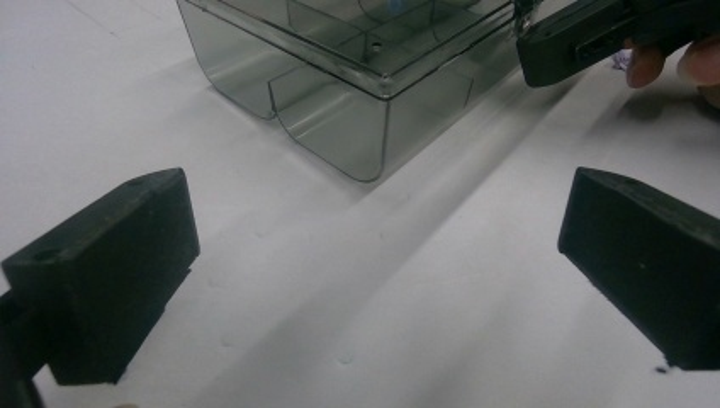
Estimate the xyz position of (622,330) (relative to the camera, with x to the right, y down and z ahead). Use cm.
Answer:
(8.9, 4.3, 12.4)

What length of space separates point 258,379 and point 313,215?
6.2cm

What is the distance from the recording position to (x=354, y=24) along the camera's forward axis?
243 millimetres

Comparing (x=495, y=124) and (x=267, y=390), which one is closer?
(x=267, y=390)

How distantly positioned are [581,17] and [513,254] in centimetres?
10.7

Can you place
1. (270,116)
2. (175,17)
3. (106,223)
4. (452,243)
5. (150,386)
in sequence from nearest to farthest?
(106,223) → (150,386) → (452,243) → (270,116) → (175,17)

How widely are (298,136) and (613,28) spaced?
14.4 cm

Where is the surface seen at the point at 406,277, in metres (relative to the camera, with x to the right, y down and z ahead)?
(0.017, 0.026, 0.131)

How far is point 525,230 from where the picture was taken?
14.8cm

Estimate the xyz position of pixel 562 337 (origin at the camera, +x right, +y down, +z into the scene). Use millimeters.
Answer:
(67, 44, 121)

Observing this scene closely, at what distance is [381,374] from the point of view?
110 millimetres

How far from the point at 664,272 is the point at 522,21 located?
0.141 meters

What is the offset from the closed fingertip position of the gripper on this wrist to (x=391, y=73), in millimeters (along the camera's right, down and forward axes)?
(5, -36, 6)

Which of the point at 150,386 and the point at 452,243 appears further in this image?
the point at 452,243

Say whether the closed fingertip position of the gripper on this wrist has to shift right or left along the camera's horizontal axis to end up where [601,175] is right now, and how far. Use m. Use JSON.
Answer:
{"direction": "right", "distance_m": 0.046}

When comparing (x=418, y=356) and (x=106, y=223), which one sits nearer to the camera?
(x=106, y=223)

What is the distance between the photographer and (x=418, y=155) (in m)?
0.171

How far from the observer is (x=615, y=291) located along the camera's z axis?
7.1cm

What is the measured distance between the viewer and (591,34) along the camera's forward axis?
0.158 metres

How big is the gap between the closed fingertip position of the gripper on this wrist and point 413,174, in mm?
60

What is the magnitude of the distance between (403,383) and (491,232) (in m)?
0.069

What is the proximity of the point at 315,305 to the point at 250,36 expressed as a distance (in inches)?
4.09

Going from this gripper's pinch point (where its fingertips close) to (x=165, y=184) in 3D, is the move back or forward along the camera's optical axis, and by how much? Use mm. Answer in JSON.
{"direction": "back", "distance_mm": 36}

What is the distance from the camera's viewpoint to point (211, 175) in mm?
156

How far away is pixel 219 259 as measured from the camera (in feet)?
0.431

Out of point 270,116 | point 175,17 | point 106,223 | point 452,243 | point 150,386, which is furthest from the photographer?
point 175,17

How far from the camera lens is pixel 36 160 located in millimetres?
155
